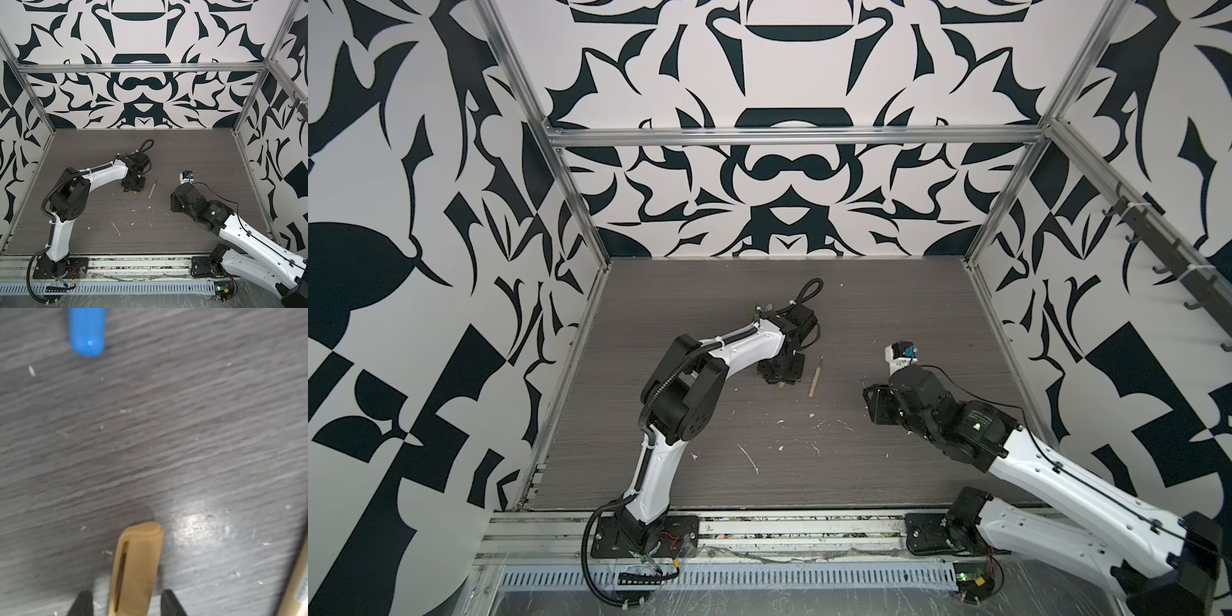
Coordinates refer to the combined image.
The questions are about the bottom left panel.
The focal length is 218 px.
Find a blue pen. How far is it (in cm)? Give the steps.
Pixel: (87, 323)
Edge pixels: (69, 325), (105, 325)
Span in the image = 105 - 69 = 36 px
Physical span ≈ 1.0 cm
Distance = focal length · physical span / span in the image = 218 · 1.0 / 36 = 6.1 cm
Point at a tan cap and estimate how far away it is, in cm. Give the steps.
Pixel: (133, 590)
Edge pixels: (111, 584), (152, 592)
Span in the image = √((152 - 111)² + (592 - 584)²) = 42 px
Physical span ≈ 1.8 cm
Distance = focal length · physical span / span in the image = 218 · 1.8 / 42 = 9.3 cm
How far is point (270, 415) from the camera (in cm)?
7.9
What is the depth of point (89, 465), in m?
0.082
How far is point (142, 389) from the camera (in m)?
0.075
